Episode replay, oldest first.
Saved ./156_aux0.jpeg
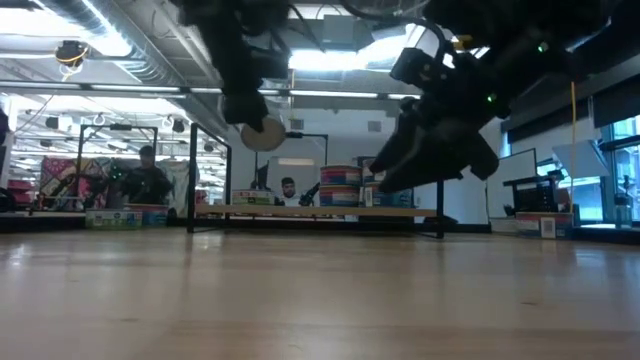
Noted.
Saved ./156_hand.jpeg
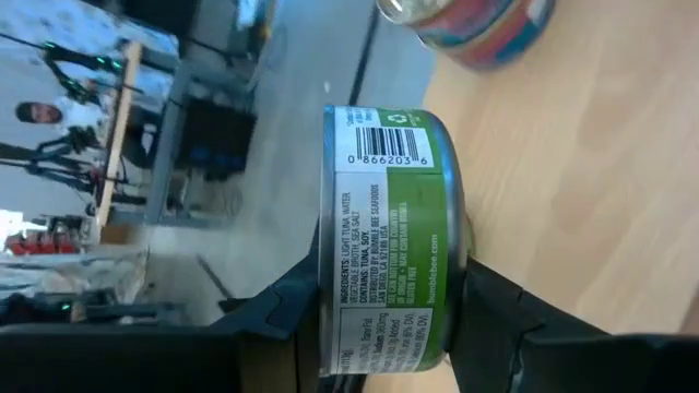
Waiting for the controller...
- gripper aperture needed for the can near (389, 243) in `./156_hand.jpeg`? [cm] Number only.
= 3
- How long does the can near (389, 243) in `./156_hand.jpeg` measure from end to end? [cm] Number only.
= 7
